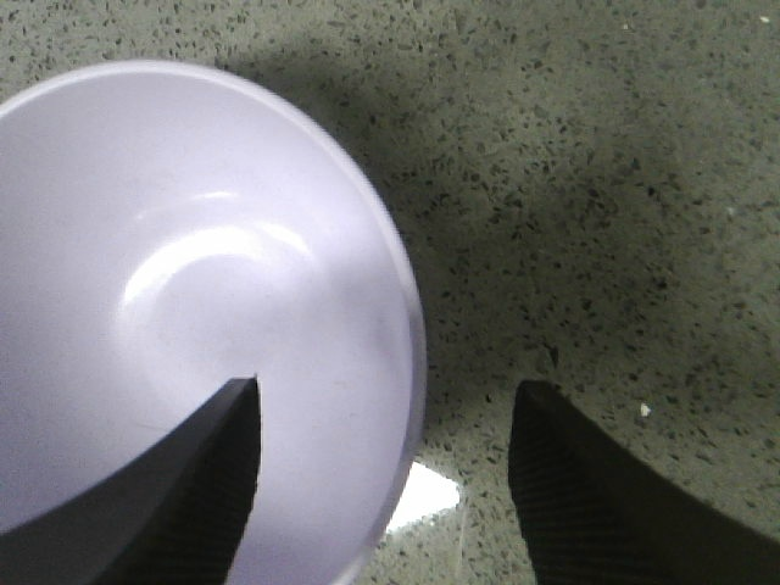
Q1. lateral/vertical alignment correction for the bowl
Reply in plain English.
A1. To center the bowl on the tool axis, the gripper moves 5.7 cm to the left and 1.5 cm up.

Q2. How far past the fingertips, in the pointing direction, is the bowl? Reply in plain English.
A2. Depth-wise, along the approach, the bowl lies in front of the fingers by 7.5 cm.

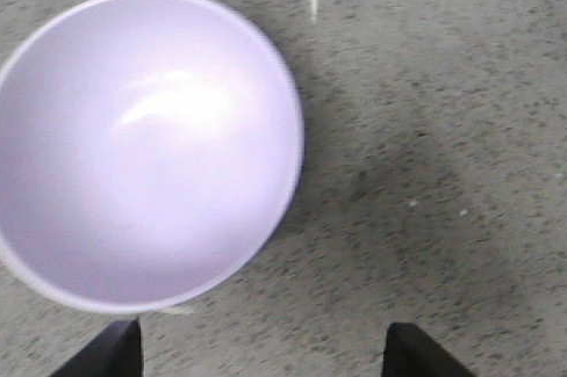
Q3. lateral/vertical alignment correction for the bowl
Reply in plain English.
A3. To center the bowl on the tool axis, the gripper moves 6.1 cm to the left and 0.0 cm up.

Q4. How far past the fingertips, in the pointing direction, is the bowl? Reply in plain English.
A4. Depth-wise, along the approach, the bowl lies in front of the fingers by 17.6 cm.

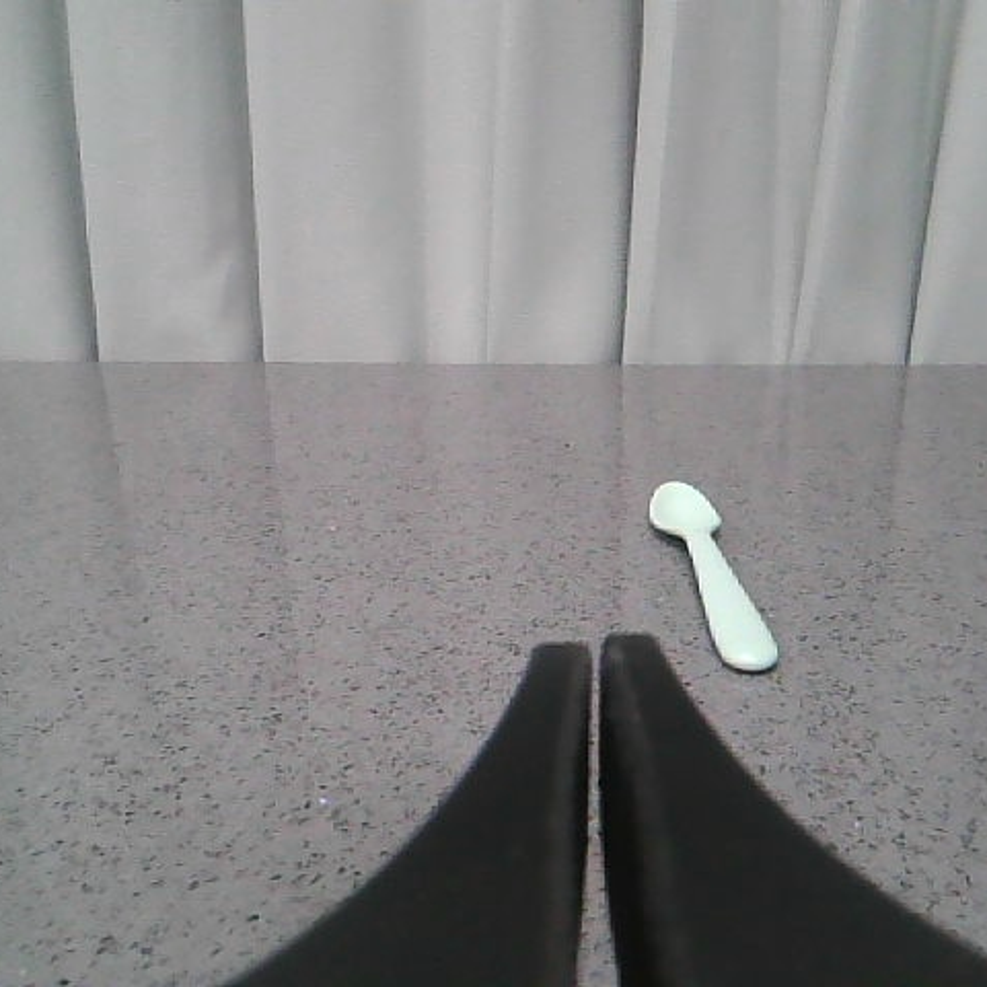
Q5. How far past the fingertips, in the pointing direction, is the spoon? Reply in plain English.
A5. Depth-wise, along the approach, the spoon lies in front of the fingers by 33.6 cm.

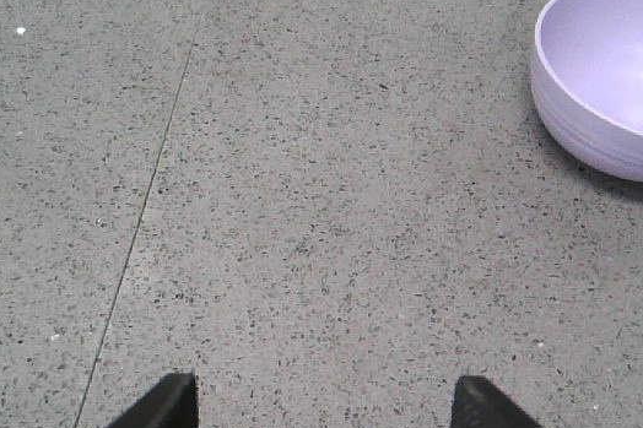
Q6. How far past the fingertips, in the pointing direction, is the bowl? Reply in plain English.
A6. Depth-wise, along the approach, the bowl lies in front of the fingers by 28.7 cm.

